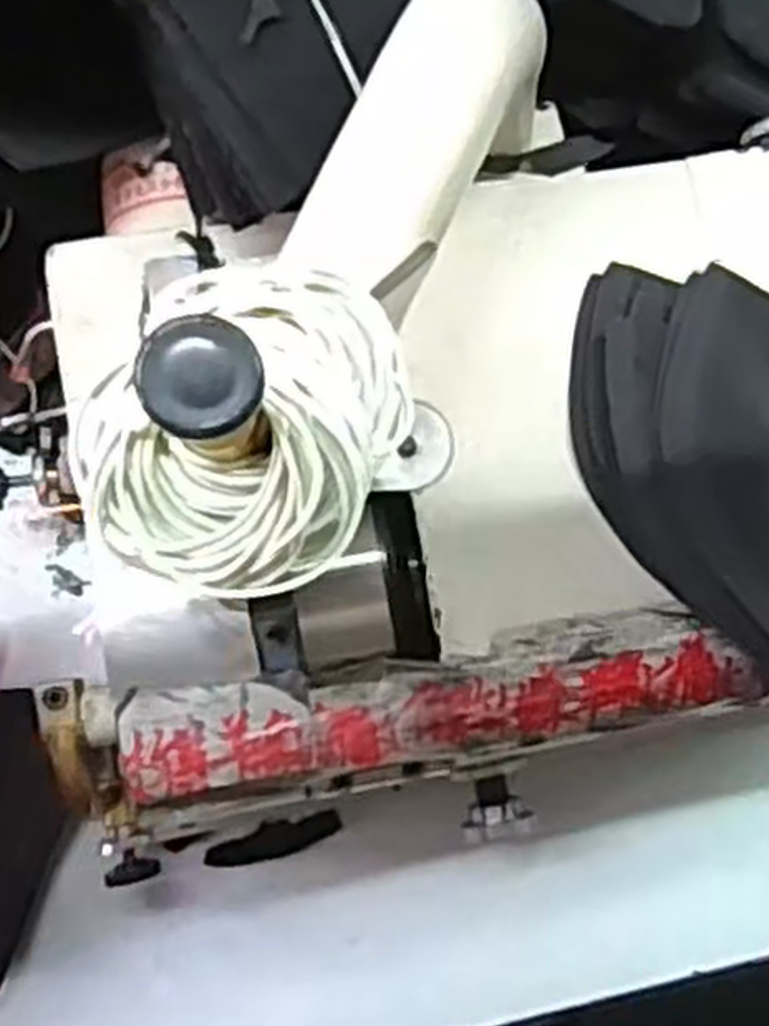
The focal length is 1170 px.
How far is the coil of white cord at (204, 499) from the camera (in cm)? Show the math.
Endpoints: (70, 431), (412, 431)
Actual size ≈ 7.5 cm
Size in pixels = 412 − 70 = 342 px
Depth = focal length × actual size / size in pixels = 1170 × 7.5 / 342 = 25.7 cm
